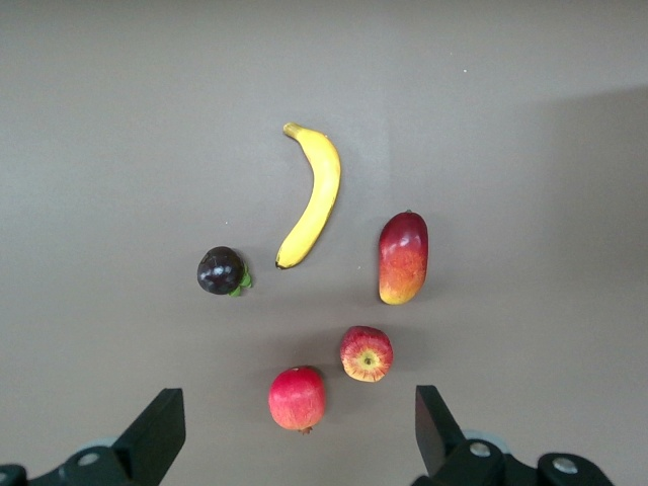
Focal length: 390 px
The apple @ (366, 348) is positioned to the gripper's right.
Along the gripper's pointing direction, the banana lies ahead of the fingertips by 348 millimeters.
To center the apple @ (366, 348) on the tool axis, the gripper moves 58 millimeters to the right and 93 millimeters down.
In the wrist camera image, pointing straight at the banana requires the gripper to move up.
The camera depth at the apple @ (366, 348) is 490 millimeters.
